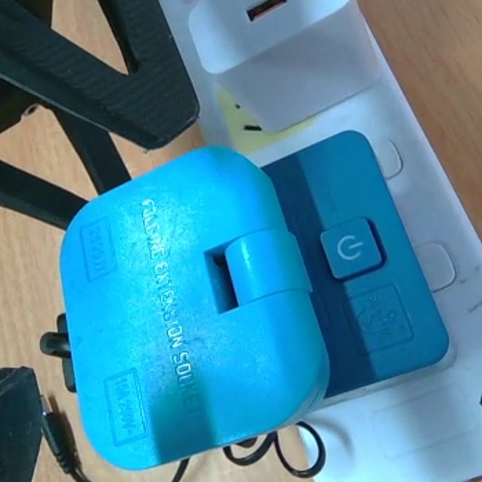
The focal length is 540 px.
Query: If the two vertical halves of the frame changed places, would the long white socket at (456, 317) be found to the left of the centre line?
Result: yes
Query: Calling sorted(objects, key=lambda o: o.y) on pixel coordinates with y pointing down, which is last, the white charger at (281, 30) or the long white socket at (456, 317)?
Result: the long white socket
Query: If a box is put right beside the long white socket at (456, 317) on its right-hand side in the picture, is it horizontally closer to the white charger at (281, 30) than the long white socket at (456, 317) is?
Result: no
